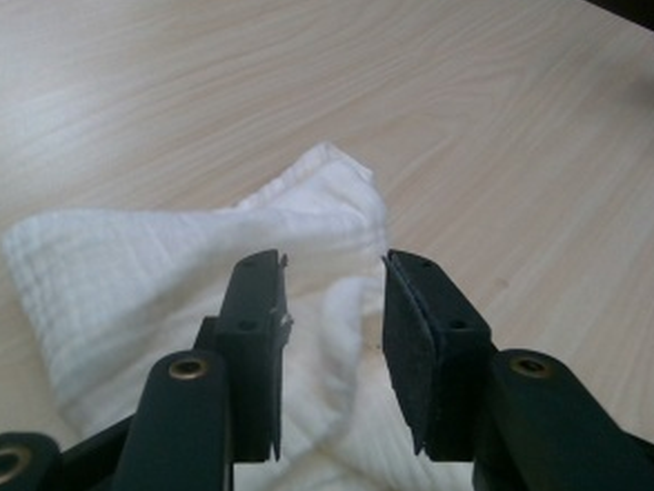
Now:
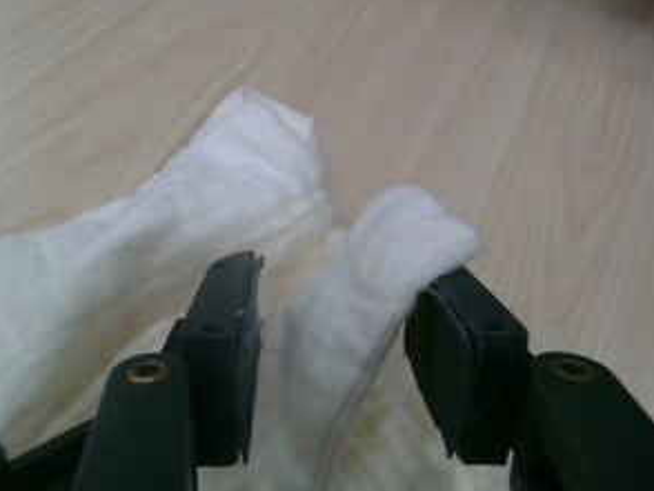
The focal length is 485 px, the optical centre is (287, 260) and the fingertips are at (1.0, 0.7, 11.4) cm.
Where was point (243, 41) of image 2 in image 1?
[444, 128]
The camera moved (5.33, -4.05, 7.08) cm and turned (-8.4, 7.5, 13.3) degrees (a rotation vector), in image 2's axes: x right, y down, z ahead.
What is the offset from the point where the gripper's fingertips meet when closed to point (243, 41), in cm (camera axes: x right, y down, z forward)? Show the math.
Same point in image 1: (444, 128)
Lens distortion: small
With the camera's turn undone = (444, 128) rotated by (8.4, -7.5, -13.3) degrees = (340, 27)
Shift in x = 340 - 243 = 97 px
Pixels from centre = 340 - 287 = 53 px
Depth = (focal length * move right - pixels from centre * move ahead) / shift = (485 * 5.33 - 53 * 7.08) / 97 = (2585.05 - 375.24) / 97 = 2209.81 / 97 = 22.8 cm
Right of the camera = (x - centre x) * depth / focal length = (243 - 287) * 22.8 / 485 = -2.1 cm
Down from the camera = (y - centre y) * depth / focal length = (41 - 260) * 22.8 / 485 = -10.3 cm
From the fingertips = (right, down, depth) - fingertips = (-2.1, -10.3, 22.8) - (1.0, 0.7, 11.4) = (-3.1, -11.0, 11.4) cm
Would closing now pinch that exact spot? no
